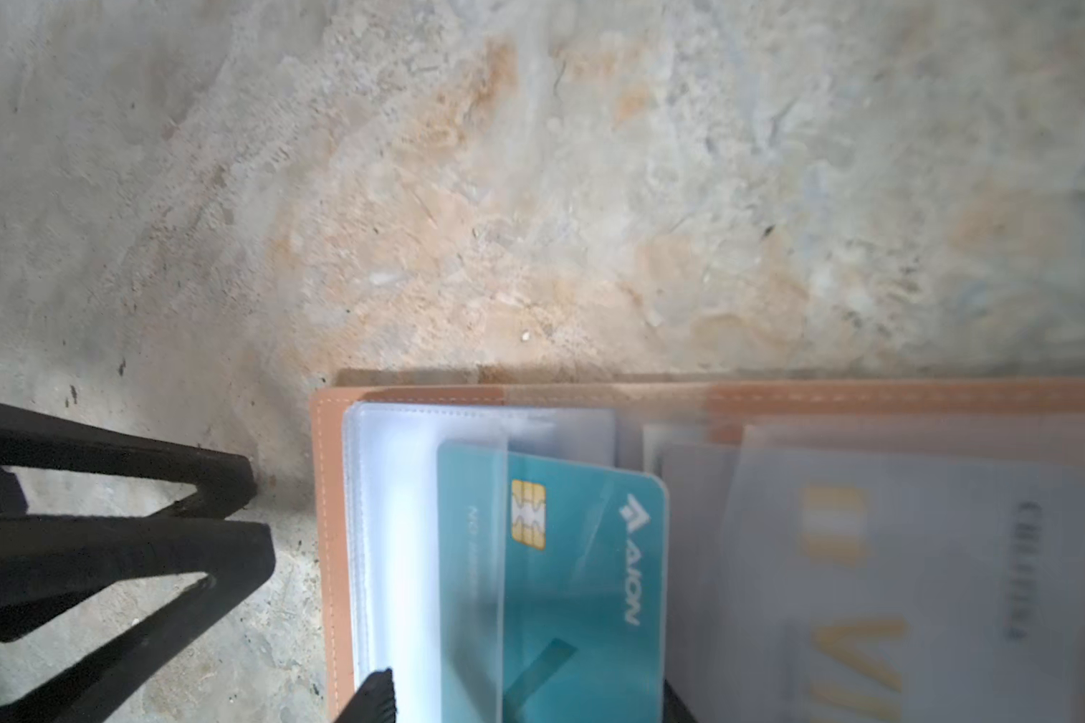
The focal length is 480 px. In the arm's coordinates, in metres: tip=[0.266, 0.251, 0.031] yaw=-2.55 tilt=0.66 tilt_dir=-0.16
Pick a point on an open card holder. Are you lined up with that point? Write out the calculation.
Open card holder: pixel (330, 556)
Going straight down, the gripper lands at: (516, 692)
Error right in the image ≈ -0.074 m
Error up in the image ≈ 0.010 m
Image right, in the arm's axes = (cos(yaw), sin(yaw)) = (cos(-2.55), sin(-2.55)) = (-0.830, -0.558)
Image up, in the arm's axes = (-sin(yaw), cos(yaw)) = (0.558, -0.830)
Move = error right × image right + error up × image up = -0.074 × (-0.830, -0.558) + 0.010 × (0.558, -0.830) = (0.067, 0.033) m
Target = tip + move = (0.266, 0.251) + (0.067, 0.033) = (0.333, 0.284) m
Distance to move = √(0.067² + 0.033²) = 0.075 m
Lined up (within 0.02 m)? 0.075 ≥ 0.02, so no
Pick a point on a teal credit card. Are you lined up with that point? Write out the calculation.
Teal credit card: pixel (582, 630)
Going straight down, the gripper lands at: (516, 692)
Error right in the image ≈ 0.016 m
Error up in the image ≈ 0.019 m
Image right, in the arm's axes = (cos(yaw), sin(yaw)) = (cos(-2.55), sin(-2.55)) = (-0.830, -0.558)
Image up, in the arm's axes = (-sin(yaw), cos(yaw)) = (0.558, -0.830)
Move = error right × image right + error up × image up = 0.016 × (-0.830, -0.558) + 0.019 × (0.558, -0.830) = (-0.003, -0.025) m
Target = tip + move = (0.266, 0.251) + (-0.003, -0.025) = (0.263, 0.226) m
Distance to move = √((-0.003)² + (-0.025)²) = 0.025 m
Lined up (within 0.02 m)? 0.025 ≥ 0.02, so no
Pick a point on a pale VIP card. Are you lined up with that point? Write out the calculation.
Pale VIP card: pixel (926, 593)
Going straight down, the gripper lands at: (516, 692)
Error right in the image ≈ 0.065 m
Error up in the image ≈ 0.026 m
Image right, in the arm's axes = (cos(yaw), sin(yaw)) = (cos(-2.55), sin(-2.55)) = (-0.830, -0.558)
Image up, in the arm's axes = (-sin(yaw), cos(yaw)) = (0.558, -0.830)
Move = error right × image right + error up × image up = 0.065 × (-0.830, -0.558) + 0.026 × (0.558, -0.830) = (-0.039, -0.058) m
Target = tip + move = (0.266, 0.251) + (-0.039, -0.058) = (0.227, 0.193) m
Distance to move = √((-0.039)² + (-0.058)²) = 0.070 m
Lined up (within 0.02 m)? 0.070 ≥ 0.02, so no
